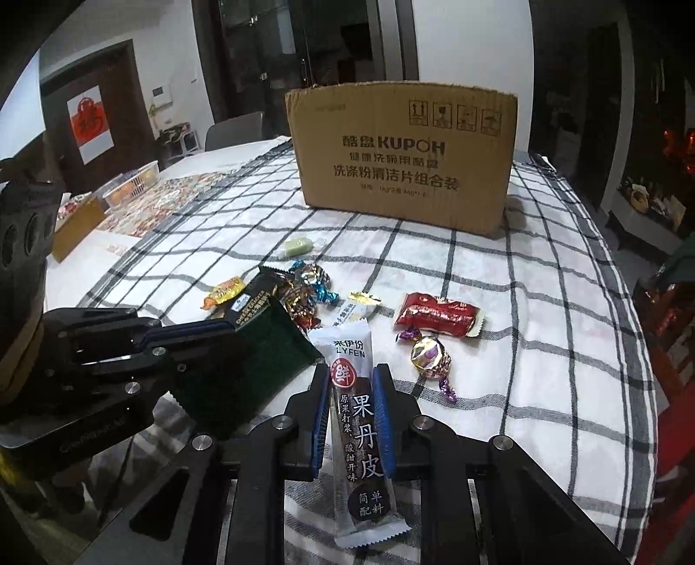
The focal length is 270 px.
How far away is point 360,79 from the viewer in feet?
9.142

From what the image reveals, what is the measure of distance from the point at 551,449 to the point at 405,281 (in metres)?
0.170

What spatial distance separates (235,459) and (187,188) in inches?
26.83

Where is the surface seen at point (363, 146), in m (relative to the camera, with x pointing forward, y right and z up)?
(0.235, 0.012, 0.151)

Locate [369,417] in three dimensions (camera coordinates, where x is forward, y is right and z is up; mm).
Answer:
(104, 7, -49)

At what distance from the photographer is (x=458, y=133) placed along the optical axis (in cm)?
18.6

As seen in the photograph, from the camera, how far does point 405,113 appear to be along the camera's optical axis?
0.193m

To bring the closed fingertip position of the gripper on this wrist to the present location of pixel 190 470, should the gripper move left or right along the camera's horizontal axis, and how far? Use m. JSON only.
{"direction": "left", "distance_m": 0.045}

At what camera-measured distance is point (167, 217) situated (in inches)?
15.84

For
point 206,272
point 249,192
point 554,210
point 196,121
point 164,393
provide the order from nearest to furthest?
point 164,393, point 206,272, point 554,210, point 249,192, point 196,121

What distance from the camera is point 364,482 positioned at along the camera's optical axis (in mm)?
86

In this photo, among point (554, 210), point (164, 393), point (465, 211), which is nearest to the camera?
point (164, 393)

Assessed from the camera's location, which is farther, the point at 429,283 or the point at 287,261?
the point at 287,261

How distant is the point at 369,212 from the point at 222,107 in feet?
7.037

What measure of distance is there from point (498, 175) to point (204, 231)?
0.367m

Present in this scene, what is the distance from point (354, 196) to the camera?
0.287m

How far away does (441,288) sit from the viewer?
0.209m

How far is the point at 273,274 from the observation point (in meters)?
0.228

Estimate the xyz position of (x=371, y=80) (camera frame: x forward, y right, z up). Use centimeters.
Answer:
(272.0, 26.9, 296.3)

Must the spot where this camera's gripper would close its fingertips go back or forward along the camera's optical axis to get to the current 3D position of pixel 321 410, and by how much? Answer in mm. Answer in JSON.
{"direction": "back", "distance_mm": 43}

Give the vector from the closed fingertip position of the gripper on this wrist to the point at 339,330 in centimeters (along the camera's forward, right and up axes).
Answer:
(0.5, -0.7, 2.1)

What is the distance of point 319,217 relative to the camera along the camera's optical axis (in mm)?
309

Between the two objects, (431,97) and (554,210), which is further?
(554,210)

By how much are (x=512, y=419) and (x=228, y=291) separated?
23.1cm

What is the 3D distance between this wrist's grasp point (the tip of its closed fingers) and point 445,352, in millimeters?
61

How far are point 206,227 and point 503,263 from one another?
0.382m

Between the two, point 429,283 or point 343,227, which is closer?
point 429,283
